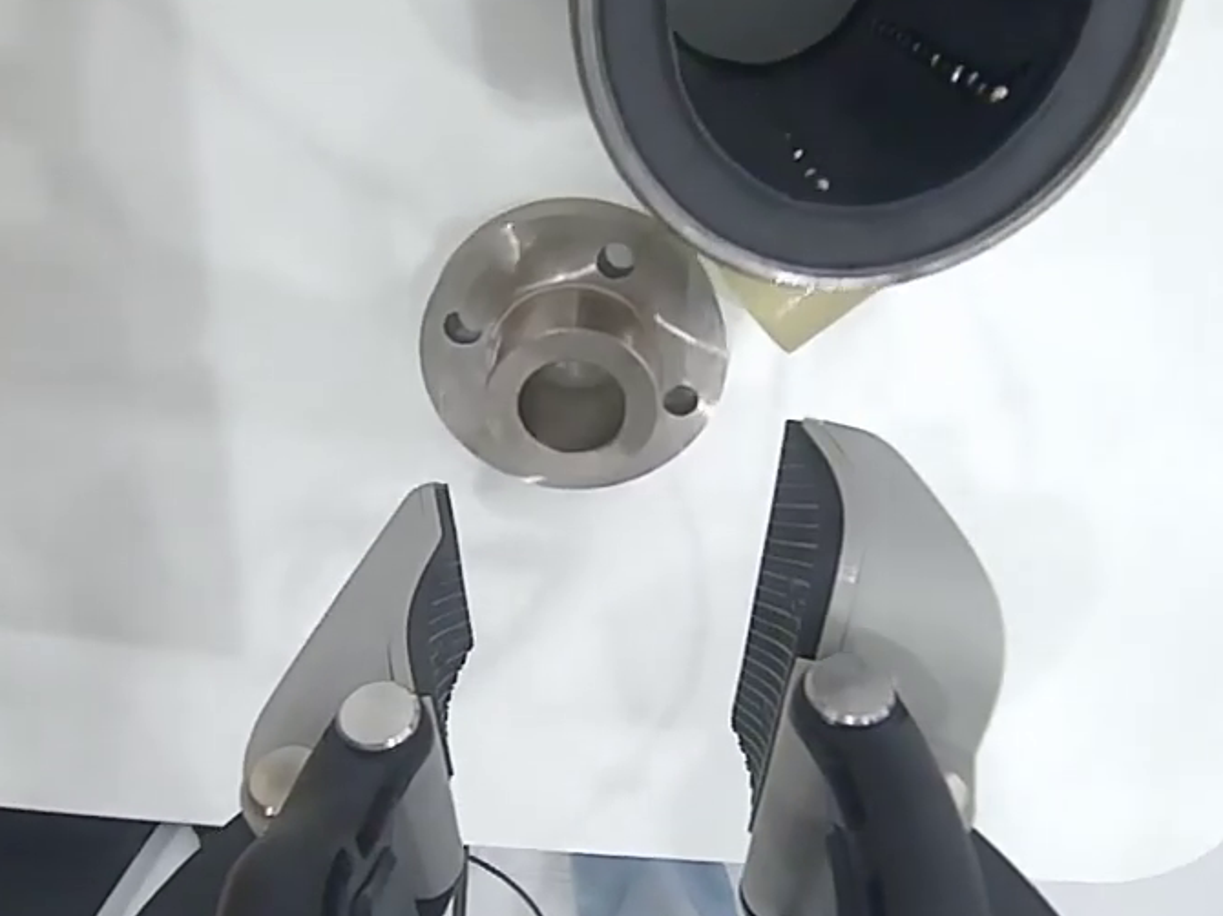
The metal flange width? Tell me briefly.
Something like 5.5 centimetres.
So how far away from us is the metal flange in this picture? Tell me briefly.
Roughly 14.7 centimetres from the viewpoint.
